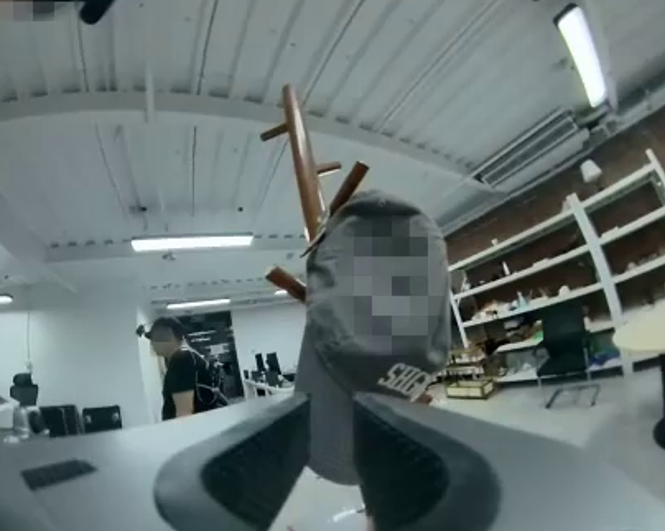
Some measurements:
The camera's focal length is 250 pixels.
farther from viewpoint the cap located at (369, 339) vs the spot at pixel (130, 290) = spot at pixel (130, 290)
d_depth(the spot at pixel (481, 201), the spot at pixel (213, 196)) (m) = 1.15
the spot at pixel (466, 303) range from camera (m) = 3.46
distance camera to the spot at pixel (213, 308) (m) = 4.54
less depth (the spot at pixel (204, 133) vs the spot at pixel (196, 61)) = spot at pixel (196, 61)
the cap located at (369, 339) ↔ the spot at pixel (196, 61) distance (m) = 1.73
